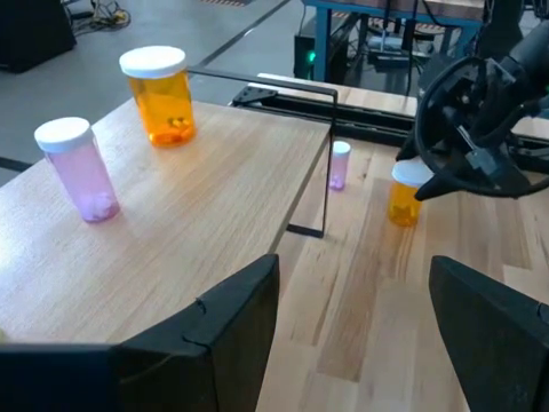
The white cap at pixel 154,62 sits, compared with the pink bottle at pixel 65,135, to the right in the photo.
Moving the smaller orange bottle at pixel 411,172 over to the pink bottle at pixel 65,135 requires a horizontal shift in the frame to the left.
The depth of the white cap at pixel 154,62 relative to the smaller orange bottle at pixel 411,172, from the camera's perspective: closer.
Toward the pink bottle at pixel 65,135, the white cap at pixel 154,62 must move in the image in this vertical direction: down.
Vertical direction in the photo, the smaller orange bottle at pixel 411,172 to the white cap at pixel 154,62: up.
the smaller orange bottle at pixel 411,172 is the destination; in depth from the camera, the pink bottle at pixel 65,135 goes farther
